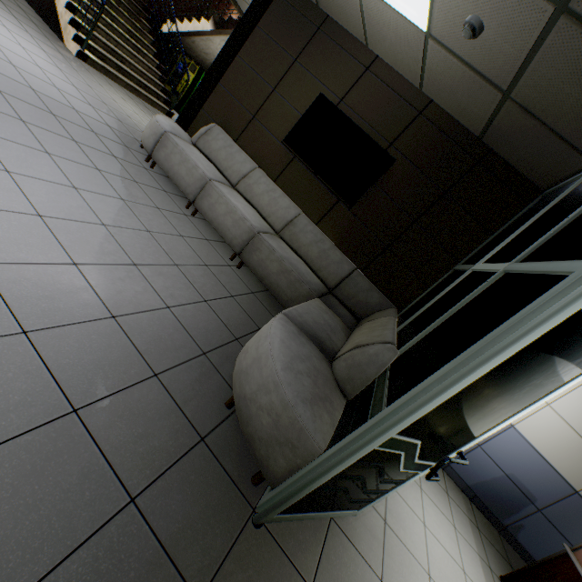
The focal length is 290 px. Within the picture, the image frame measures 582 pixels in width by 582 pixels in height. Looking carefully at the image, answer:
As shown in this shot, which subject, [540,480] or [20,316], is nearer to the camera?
[20,316]

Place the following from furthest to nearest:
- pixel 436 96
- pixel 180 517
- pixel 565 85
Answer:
pixel 436 96
pixel 565 85
pixel 180 517

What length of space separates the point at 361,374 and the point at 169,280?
6.21 feet

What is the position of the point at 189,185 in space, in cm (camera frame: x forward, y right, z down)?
(418, -146, -151)

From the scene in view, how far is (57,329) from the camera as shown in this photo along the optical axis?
1.64m

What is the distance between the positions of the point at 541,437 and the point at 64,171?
20.3 ft

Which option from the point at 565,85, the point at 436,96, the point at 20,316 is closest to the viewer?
the point at 20,316

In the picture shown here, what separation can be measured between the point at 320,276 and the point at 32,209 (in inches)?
124

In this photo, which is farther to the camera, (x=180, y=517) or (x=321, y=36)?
(x=321, y=36)

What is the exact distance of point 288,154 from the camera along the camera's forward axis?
456 cm

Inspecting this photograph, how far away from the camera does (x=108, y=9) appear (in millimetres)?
6875

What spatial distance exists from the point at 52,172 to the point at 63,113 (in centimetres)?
172

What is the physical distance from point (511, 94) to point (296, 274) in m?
2.73

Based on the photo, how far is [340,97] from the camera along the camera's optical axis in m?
4.22

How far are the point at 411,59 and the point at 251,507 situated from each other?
468cm

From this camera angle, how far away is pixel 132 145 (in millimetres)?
4617

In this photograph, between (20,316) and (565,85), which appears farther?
(565,85)

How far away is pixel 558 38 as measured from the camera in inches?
77.4

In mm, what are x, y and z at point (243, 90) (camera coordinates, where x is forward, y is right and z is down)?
(4742, -778, -3268)

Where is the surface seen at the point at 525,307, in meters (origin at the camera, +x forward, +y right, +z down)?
(1.24, 1.00, 0.07)

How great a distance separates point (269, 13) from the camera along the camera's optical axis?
4.49m

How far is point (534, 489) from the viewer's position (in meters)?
3.76

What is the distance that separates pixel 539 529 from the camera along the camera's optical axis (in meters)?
3.77
